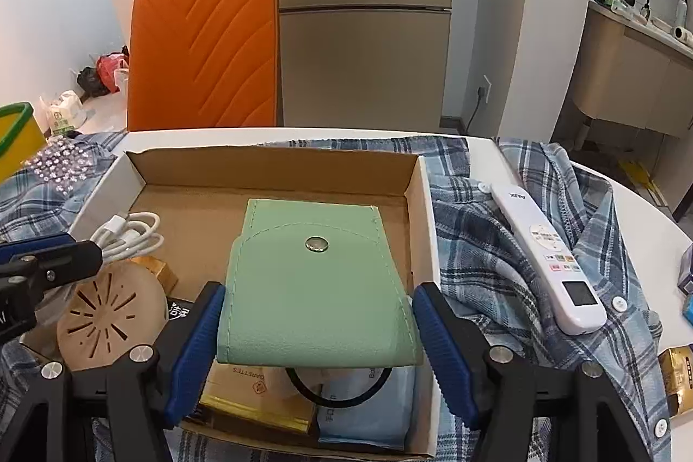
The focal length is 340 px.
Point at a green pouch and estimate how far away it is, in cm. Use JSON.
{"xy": [328, 302], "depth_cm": 11.6}
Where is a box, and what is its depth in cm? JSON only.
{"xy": [201, 189], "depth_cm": 26.3}
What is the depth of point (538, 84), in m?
0.880
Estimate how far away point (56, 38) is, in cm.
187.4
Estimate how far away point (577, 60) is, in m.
0.860
